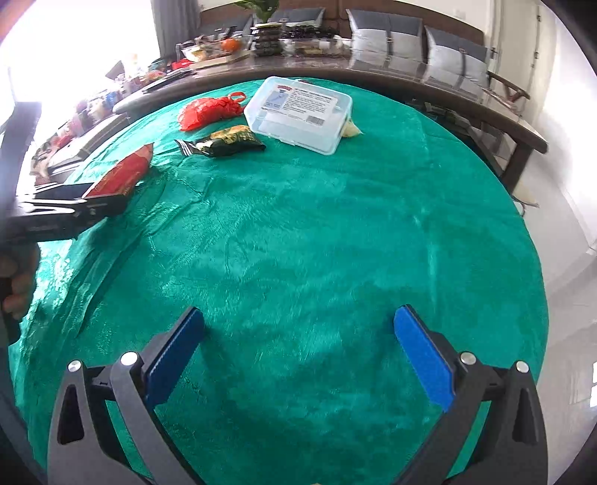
Looking through the camera, the surface at 142,302 is about 4.5 inches away.
Measured from the camera, the surface at 405,424 is 2.9 inches away.
Relative to the camera, the surface at 392,376 sits at a depth of 3.5 inches.
How much farther the surface at 362,225 is than the surface at 261,397 from the camera: 2.3 inches.
From the viewpoint of this photo, the surface at 259,104 is 7.2 inches away.
Judging by eye, the surface at 455,132 is 24.7 inches from the camera.
